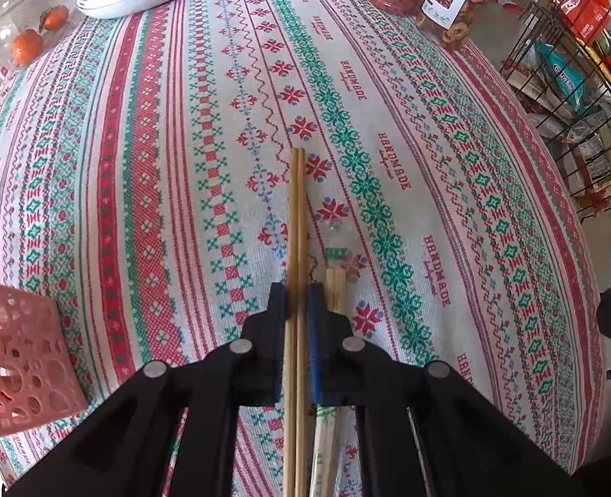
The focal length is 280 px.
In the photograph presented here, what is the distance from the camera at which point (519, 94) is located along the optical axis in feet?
0.934

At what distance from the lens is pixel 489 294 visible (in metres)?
0.140

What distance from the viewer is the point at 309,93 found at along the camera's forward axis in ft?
0.524

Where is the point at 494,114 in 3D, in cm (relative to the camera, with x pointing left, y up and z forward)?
(-16.8, 11.1, 18.0)

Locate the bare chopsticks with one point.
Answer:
(294, 217)

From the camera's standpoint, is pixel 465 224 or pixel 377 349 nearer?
pixel 377 349

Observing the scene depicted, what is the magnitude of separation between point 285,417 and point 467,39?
1.265 ft

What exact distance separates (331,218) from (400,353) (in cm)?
7.8

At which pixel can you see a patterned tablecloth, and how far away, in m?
[398,117], 0.165 m

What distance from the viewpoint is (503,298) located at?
140 mm

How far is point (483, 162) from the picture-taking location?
0.542 feet

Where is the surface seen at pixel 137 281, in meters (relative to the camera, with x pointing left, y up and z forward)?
(0.084, -0.018, 0.121)

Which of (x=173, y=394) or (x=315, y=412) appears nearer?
(x=173, y=394)

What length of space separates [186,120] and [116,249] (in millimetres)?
87

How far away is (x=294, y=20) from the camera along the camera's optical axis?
0.589 feet

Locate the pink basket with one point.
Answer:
[5,366]

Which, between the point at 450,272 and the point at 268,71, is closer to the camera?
the point at 450,272

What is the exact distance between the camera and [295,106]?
6.16 inches

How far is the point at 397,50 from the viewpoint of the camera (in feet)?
0.609

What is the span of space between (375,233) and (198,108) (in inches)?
5.10
